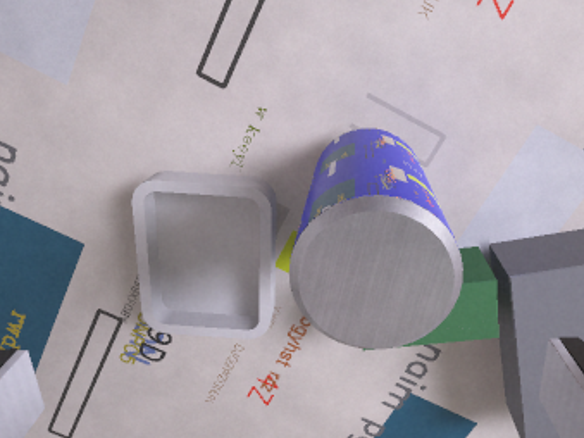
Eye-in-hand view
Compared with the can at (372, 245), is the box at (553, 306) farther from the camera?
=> yep
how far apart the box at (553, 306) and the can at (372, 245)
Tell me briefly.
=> The 3D distance between the box at (553, 306) and the can at (372, 245) comes to 0.155 m.
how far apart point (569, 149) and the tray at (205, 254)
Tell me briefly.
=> The segment joining point (569, 149) and the tray at (205, 254) has a length of 0.238 m.
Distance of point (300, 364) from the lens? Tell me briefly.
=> Relative to the camera, point (300, 364) sits at a depth of 0.345 m.
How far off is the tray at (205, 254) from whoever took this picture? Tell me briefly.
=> In this image, the depth of the tray at (205, 254) is roughly 0.315 m.
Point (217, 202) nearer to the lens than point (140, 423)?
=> yep
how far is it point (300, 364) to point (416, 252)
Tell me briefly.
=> Going straight from point (300, 364) to point (416, 252) covers 0.206 m.
